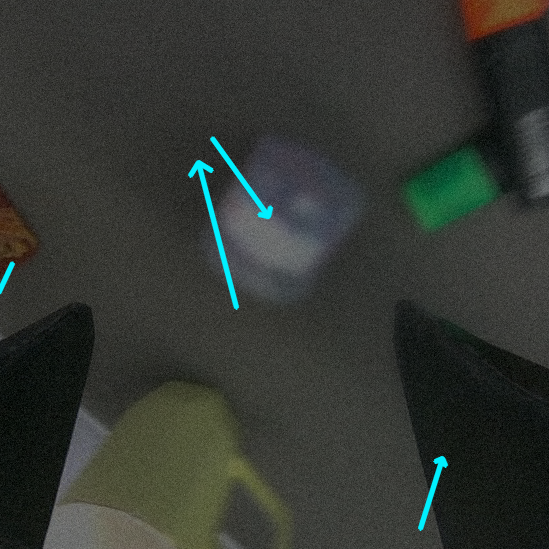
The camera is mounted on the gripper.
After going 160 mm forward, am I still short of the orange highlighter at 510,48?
no
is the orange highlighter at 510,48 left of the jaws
no
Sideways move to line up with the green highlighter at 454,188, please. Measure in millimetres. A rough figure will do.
right by 94
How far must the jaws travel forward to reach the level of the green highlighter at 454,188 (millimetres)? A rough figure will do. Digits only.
87
